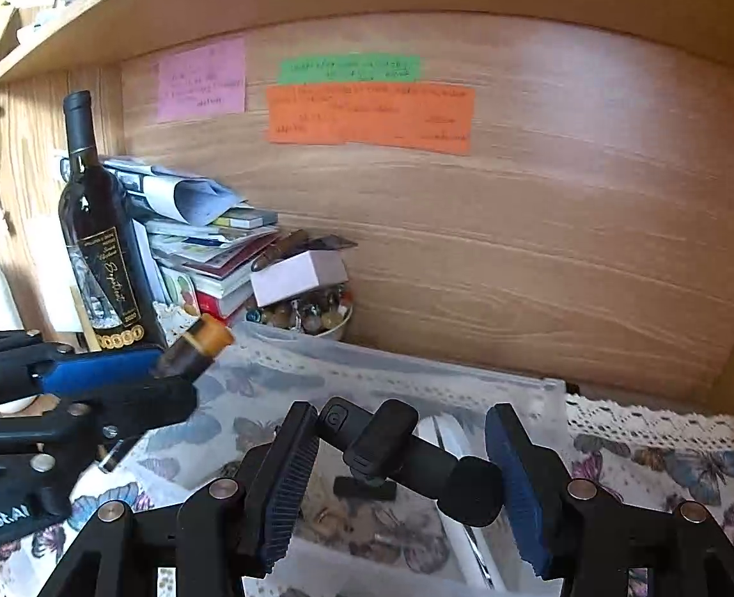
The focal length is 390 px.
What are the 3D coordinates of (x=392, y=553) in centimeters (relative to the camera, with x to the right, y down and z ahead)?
(1.3, 15.8, 20.9)

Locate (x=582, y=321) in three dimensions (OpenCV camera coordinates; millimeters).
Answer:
(208, 21, 343)

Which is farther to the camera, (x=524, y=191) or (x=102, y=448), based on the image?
(x=524, y=191)

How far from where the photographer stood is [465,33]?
0.269 m

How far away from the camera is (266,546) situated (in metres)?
0.066

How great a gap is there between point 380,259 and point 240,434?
0.708ft

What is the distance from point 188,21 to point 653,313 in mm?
502

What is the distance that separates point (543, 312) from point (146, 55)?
559 millimetres

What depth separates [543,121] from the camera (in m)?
0.281

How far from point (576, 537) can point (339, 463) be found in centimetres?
23.8

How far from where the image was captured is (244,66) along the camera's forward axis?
35.1 cm

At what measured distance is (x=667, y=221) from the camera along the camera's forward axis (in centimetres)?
26.8

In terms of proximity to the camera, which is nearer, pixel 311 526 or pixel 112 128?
pixel 311 526

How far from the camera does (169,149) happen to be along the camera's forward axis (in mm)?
437

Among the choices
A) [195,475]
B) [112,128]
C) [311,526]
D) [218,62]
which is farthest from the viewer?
[112,128]

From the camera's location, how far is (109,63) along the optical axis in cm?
36.5

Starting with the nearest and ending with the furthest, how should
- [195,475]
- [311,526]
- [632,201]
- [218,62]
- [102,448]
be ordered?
[102,448], [311,526], [195,475], [632,201], [218,62]

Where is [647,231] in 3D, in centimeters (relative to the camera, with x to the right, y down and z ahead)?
(24.5, -6.3, 28.1)

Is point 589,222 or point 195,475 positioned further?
point 589,222

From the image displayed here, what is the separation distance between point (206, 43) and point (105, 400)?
0.411 meters

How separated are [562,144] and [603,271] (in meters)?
0.122

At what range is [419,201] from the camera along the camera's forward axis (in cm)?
35.7

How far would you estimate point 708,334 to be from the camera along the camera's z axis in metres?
0.284
